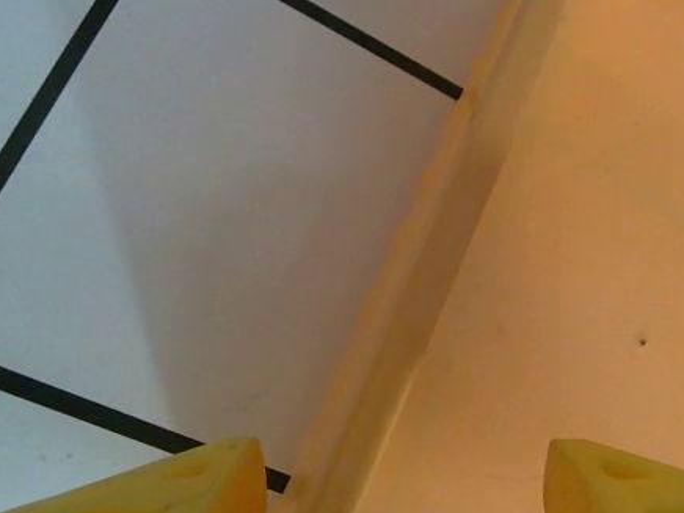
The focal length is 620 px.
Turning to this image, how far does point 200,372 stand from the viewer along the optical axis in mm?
130

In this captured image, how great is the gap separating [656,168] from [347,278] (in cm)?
9.1

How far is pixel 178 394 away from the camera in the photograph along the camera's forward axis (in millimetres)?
129

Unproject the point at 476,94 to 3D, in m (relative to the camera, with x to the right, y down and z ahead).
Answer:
(0.033, -0.040, 0.151)

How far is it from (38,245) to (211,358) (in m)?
0.040

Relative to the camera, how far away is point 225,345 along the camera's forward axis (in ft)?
0.433

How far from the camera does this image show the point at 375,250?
0.143 m

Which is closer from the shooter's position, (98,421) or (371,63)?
(98,421)

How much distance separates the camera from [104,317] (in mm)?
127

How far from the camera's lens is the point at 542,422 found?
0.475 feet

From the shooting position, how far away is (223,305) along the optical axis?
133 millimetres

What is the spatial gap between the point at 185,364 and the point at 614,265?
106 mm

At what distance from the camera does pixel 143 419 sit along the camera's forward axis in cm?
12.6

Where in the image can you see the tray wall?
(413, 301)

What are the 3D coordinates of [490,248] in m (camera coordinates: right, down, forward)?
(0.036, -0.002, 0.148)

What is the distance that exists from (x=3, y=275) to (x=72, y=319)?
0.015m
